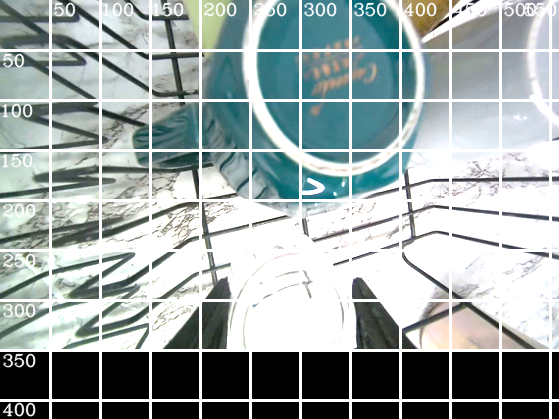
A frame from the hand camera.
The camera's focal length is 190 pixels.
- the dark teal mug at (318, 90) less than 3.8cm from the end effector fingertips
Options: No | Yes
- No
